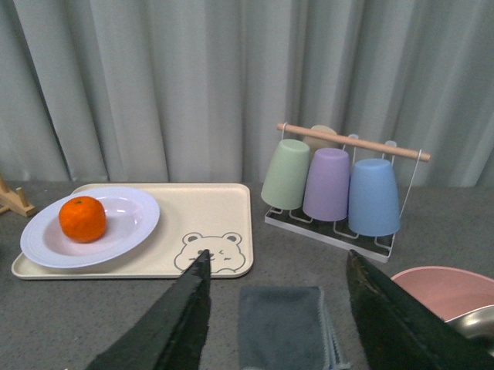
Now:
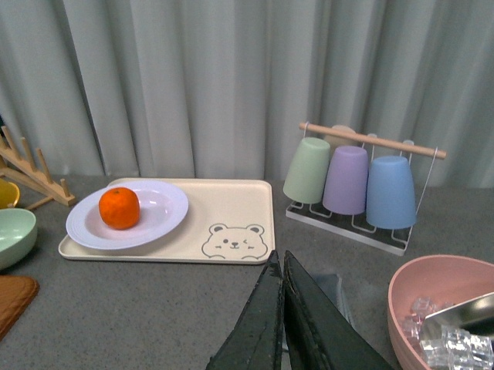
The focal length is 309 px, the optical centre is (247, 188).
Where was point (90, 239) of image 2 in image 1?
[48, 256]
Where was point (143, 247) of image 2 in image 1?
[109, 263]
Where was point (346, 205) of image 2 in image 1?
[328, 211]
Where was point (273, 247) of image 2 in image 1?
[251, 258]
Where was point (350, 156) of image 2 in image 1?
[331, 159]
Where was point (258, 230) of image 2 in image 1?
[235, 239]
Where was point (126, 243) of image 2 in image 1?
[89, 260]
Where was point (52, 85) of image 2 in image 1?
[3, 84]
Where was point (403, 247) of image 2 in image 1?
[386, 253]
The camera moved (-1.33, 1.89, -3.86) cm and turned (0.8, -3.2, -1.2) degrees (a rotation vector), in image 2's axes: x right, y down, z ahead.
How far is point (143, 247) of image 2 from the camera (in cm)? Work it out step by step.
Match in image 1: (109, 263)
Lens distortion: small
Corrected for the turn = (109, 263) rotated by (-0.8, 3.2, 1.2) degrees = (127, 263)
Shift in x = 127 - 143 = -16 px
Pixels from centre = 127 - 247 = -120 px
Depth = (focal length × move right - pixels from centre × move ahead) / shift = (309 × (-1.33) - (-120) × (-3.86)) / (-16) = (-410.97 - 463.2) / (-16) = -874.17 / (-16) = 54.6 cm
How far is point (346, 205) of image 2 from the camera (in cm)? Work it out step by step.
Match in image 1: (328, 211)
Lens distortion: small
Corrected for the turn = (328, 211) rotated by (-0.8, 3.2, 1.2) degrees = (346, 218)
Shift in y = 218 - 205 = 13 px
Pixels from centre = 218 - 188 = 30 px
Depth = (focal length × move down - pixels from centre × move ahead) / shift = (309 × 1.89 - 30 × (-3.86)) / 13 = (584.01 - (-115.8)) / 13 = 699.81 / 13 = 53.8 cm
